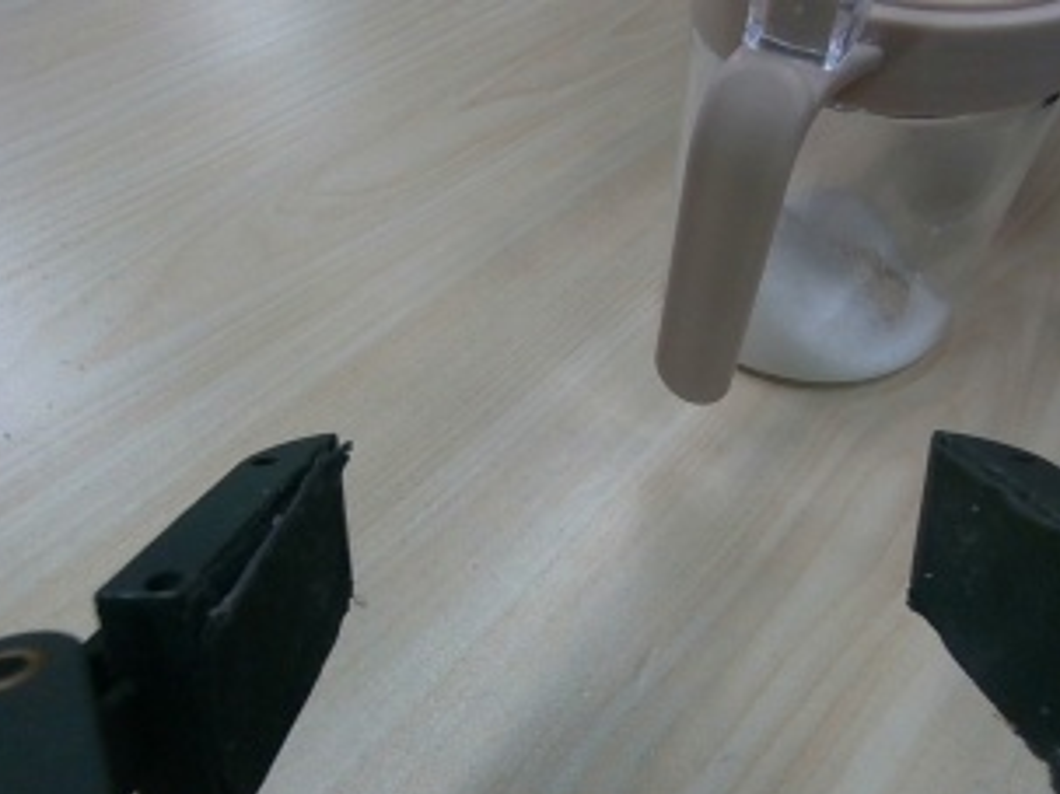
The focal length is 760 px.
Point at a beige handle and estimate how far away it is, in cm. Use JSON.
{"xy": [771, 89], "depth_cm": 12.0}
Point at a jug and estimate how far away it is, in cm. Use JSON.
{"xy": [869, 106], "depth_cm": 13.5}
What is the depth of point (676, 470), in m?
0.182
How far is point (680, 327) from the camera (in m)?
0.151
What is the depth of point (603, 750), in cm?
14.2
